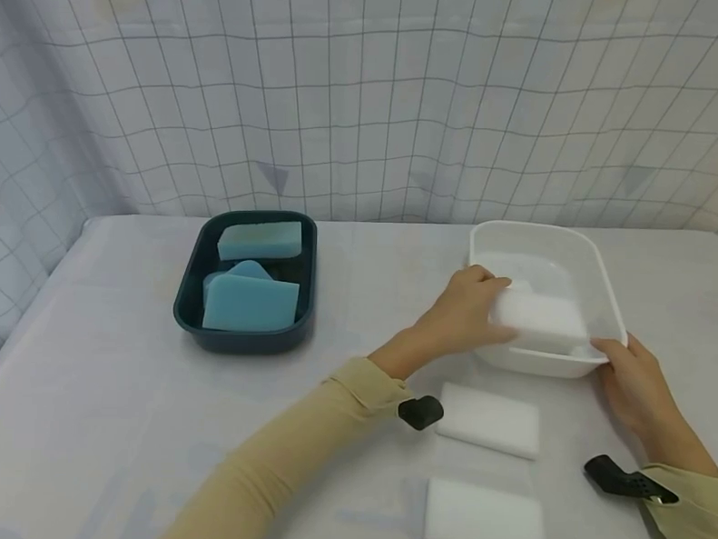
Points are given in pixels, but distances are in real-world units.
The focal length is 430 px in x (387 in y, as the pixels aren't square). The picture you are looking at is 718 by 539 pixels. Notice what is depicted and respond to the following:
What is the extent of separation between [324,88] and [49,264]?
481 mm

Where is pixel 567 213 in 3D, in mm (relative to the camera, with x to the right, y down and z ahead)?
(341, -101, 749)

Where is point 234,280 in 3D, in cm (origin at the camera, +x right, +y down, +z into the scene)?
(-14.4, 1.4, 48.9)

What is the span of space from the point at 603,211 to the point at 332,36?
528 millimetres

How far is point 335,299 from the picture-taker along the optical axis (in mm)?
596

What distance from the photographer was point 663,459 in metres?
0.417

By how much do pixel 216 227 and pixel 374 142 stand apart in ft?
0.909

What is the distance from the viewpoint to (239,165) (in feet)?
2.213

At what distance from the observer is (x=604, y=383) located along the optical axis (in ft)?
1.673

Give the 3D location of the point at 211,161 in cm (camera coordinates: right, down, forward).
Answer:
(-23.0, -18.6, 66.4)

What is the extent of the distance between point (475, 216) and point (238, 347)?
465mm

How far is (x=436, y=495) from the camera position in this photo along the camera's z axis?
1.342 ft

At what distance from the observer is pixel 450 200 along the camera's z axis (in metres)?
0.740

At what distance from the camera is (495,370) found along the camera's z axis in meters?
0.532

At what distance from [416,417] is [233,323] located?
22.3 cm

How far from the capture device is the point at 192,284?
1.685 ft

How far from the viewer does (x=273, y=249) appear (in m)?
0.540

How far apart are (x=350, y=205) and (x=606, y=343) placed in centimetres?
43.9
